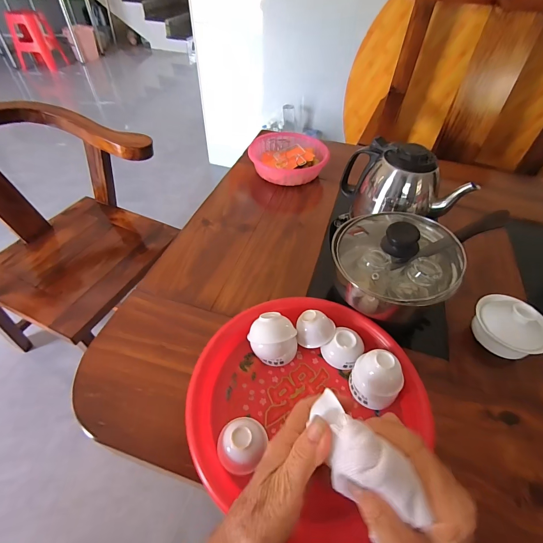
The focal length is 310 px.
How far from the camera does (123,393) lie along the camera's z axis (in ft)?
1.177

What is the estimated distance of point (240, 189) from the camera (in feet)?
2.141

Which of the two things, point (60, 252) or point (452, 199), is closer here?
point (452, 199)

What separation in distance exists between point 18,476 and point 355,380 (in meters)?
1.092

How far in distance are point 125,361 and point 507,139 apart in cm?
165.7

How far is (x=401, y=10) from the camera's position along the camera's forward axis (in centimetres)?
120.2

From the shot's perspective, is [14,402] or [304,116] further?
[304,116]

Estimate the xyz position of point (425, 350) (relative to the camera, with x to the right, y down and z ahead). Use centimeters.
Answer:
(29.5, 15.2, 58.8)

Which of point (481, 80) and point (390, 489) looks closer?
point (390, 489)

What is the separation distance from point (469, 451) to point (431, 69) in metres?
1.490

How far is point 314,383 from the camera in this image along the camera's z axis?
1.213 feet

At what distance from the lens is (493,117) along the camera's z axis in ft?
3.793

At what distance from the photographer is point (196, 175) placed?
2007 millimetres

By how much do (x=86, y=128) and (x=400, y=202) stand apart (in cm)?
91.8

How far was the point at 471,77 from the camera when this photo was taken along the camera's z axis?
1136mm

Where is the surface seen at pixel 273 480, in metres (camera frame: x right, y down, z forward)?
(0.002, 0.146, 0.215)

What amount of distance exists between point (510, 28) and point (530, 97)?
0.304m

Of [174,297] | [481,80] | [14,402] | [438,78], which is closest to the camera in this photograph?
[174,297]

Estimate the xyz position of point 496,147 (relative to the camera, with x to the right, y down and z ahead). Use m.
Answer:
(0.992, -0.548, 1.357)

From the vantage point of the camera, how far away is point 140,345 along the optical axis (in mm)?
396

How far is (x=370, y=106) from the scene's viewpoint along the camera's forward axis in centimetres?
144.2

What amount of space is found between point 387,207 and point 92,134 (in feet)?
2.915

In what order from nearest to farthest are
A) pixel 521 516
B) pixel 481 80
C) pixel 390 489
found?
pixel 390 489 → pixel 521 516 → pixel 481 80
